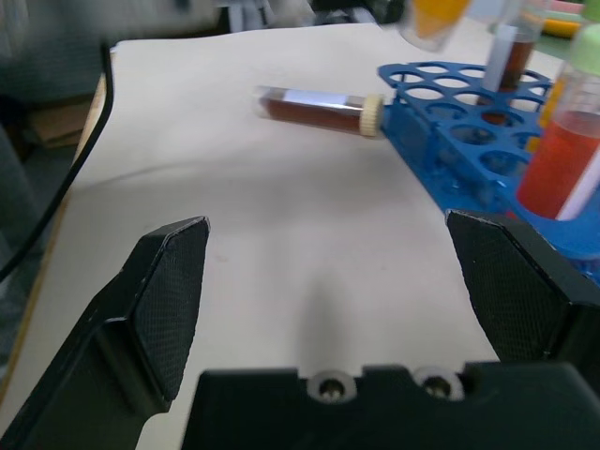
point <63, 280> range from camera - 20.2 centimeters
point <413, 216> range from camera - 23.4 centimeters
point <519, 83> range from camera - 28.6 centimeters
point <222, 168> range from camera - 27.9 centimeters
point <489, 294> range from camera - 8.2 centimeters
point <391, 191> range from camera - 25.4 centimeters
